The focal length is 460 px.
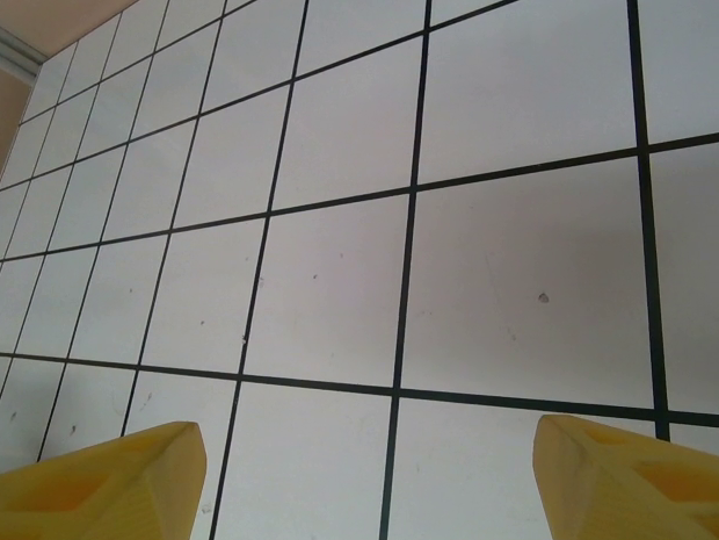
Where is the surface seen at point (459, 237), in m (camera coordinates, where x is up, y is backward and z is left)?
(0.015, -0.211, -0.046)

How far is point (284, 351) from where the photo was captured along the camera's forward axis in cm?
24.5

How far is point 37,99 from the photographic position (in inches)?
23.68

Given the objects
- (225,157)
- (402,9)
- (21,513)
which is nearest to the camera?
(21,513)

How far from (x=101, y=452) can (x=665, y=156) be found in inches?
7.96

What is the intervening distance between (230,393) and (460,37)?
0.763 ft

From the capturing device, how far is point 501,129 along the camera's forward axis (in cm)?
21.6

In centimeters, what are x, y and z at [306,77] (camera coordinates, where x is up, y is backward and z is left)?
(13.0, -30.9, 3.6)

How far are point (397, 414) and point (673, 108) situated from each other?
166 millimetres

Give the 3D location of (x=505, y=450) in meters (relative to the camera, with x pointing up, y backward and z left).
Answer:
(-0.068, -0.173, -0.055)

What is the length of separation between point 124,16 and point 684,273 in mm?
605

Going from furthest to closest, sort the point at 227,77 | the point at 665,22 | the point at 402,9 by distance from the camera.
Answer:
1. the point at 227,77
2. the point at 402,9
3. the point at 665,22

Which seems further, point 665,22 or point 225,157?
point 225,157

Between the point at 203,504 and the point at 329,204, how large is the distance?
0.177m

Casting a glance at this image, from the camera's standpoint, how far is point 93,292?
1.224 ft

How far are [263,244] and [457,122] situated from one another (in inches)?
5.20

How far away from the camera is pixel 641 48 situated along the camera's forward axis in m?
0.192

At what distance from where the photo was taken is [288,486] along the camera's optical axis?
219mm

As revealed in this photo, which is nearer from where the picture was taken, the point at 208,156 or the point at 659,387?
the point at 659,387

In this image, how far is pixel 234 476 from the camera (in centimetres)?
23.8

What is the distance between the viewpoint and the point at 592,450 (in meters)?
0.073

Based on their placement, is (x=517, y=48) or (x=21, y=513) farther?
(x=517, y=48)

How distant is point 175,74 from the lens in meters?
0.410
